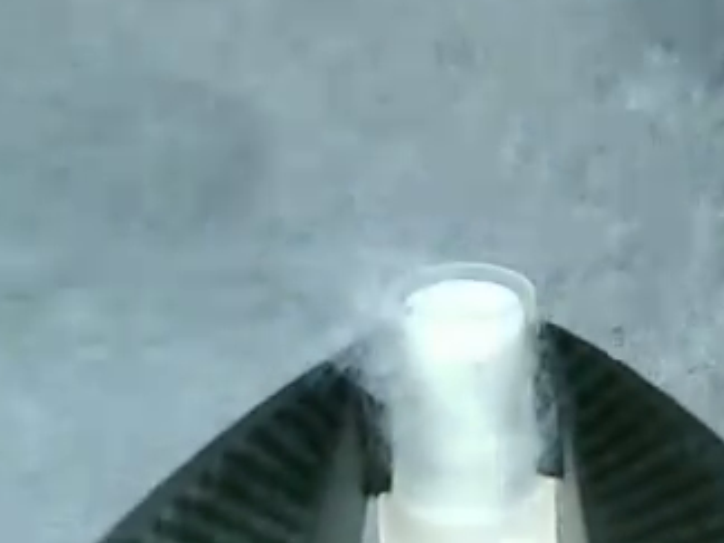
Query: Pixel (472, 244) — depth?
Result: approximately 19.2 cm
Query: Pixel (175, 30) is how far from the camera?
Result: approximately 19.2 cm
Query: i need the depth for pixel (407, 508)
Result: approximately 12.6 cm
Query: Camera-to-pixel (86, 235) range?
Result: approximately 20.9 cm
